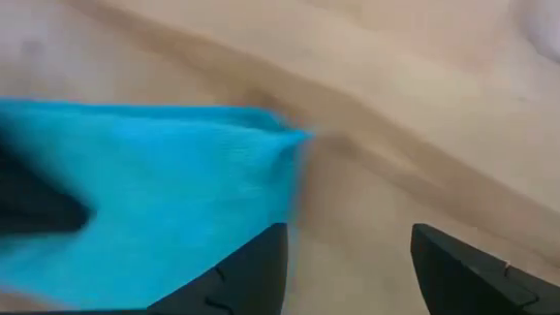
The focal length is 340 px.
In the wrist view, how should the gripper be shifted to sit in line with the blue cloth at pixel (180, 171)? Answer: Left: 3.2 in, then up: 0.1 in.
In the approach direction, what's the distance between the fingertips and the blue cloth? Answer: 2.1 in.
